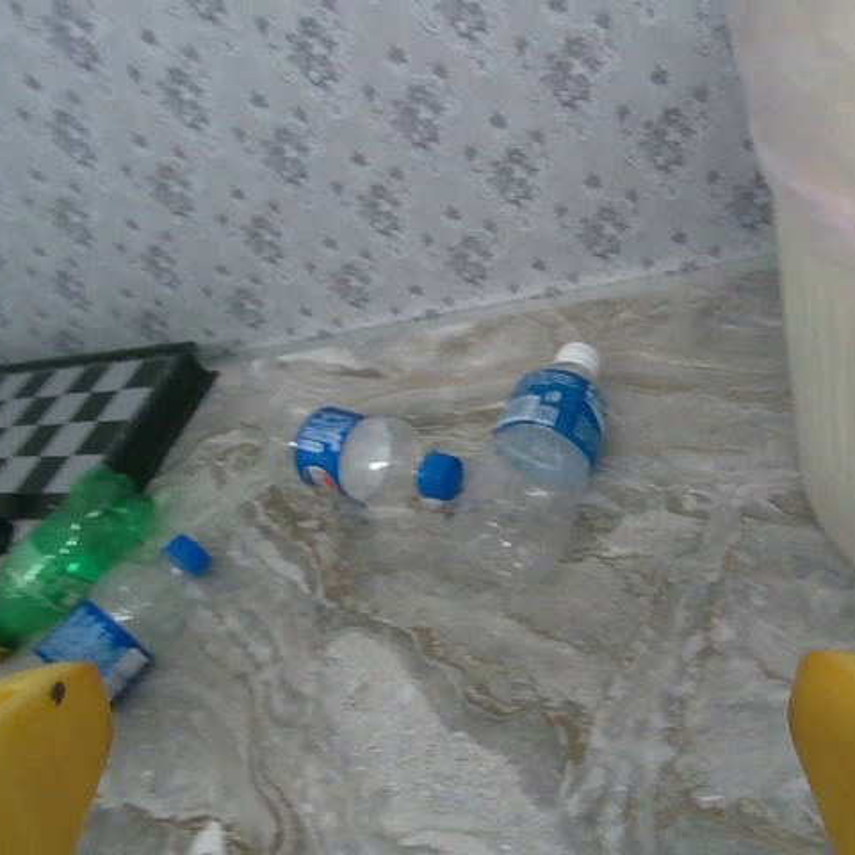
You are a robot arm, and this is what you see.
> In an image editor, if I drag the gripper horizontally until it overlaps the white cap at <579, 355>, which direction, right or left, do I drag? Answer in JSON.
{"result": "right"}
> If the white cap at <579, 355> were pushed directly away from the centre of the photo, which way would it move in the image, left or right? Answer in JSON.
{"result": "right"}
